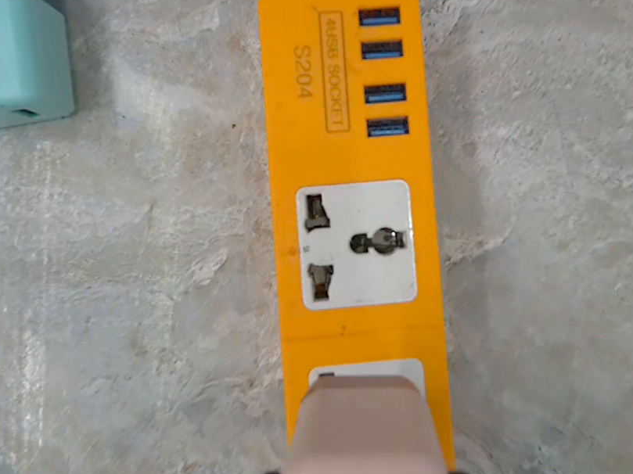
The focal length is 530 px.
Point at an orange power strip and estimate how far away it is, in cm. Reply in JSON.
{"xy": [340, 17], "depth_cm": 15.7}
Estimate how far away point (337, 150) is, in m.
0.156
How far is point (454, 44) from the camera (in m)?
0.190
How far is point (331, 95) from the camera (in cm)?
15.6
